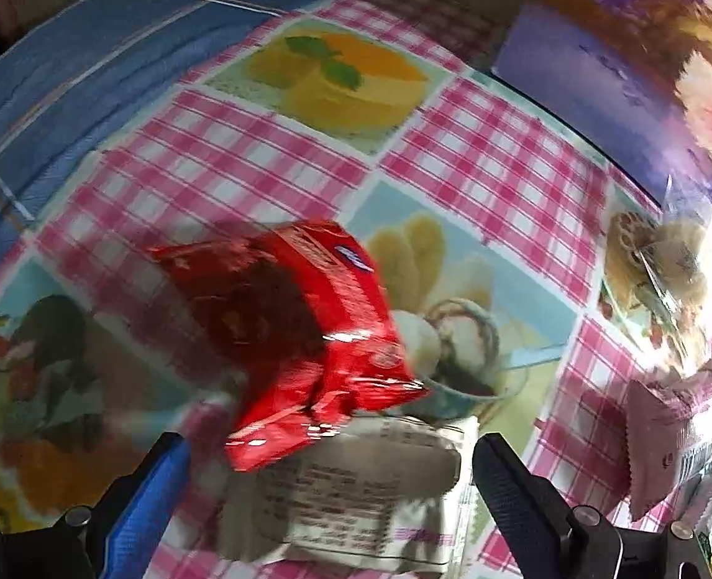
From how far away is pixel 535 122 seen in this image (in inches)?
8.65

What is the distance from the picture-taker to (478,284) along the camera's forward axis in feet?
0.53

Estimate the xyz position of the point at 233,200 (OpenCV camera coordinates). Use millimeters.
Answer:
(-53, -40, 160)

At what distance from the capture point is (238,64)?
201 millimetres

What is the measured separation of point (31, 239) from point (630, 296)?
0.32 metres

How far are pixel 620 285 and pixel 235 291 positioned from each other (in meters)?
0.20

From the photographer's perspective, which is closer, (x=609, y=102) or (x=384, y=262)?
(x=384, y=262)

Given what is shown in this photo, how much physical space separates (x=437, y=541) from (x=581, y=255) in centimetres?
15.8

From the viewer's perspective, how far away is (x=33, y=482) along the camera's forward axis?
9.8cm

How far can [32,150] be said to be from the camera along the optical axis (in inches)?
6.31

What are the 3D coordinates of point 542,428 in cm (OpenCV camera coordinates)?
(8.0, 5.6, 14.0)

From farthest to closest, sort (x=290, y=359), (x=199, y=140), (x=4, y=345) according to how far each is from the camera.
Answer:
(x=199, y=140)
(x=4, y=345)
(x=290, y=359)

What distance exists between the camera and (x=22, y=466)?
99 millimetres

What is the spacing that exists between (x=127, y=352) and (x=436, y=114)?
199mm

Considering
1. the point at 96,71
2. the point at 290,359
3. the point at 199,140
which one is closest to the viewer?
the point at 290,359

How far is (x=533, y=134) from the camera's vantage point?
21.2 centimetres

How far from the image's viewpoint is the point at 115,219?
148mm

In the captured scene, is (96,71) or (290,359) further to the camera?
(96,71)

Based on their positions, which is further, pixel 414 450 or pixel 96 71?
pixel 96 71

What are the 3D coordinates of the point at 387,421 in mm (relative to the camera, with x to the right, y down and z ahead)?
(10, 42, 116)

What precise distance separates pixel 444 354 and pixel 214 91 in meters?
0.19

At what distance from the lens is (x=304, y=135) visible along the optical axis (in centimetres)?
18.0

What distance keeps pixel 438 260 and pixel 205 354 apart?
10.3 centimetres
